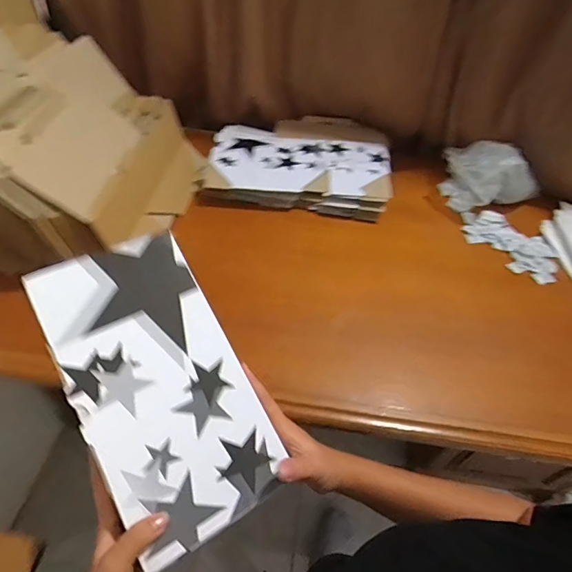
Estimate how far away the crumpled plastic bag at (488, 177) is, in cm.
94.0
